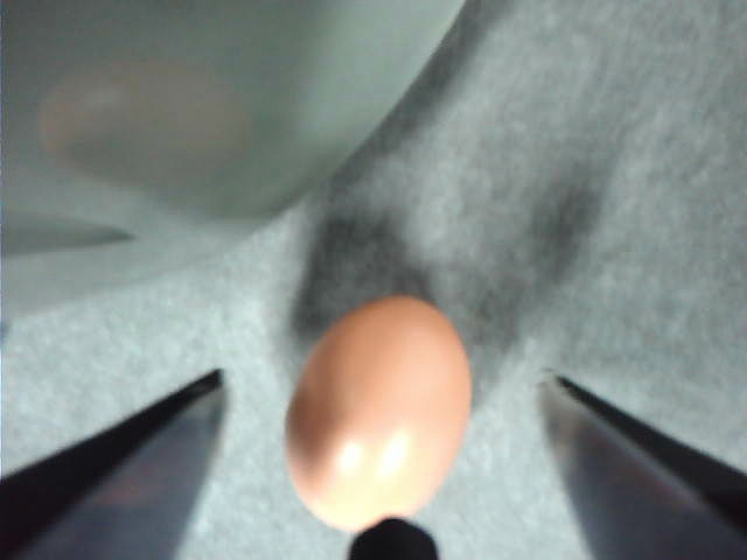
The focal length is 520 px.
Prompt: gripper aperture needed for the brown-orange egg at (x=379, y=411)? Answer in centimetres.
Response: 4.1 centimetres

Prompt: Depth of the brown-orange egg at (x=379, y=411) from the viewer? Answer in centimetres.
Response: 11.6 centimetres

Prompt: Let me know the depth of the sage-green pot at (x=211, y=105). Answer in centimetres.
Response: 5.2 centimetres

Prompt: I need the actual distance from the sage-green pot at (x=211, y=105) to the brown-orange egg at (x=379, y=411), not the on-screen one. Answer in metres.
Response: 0.081 metres

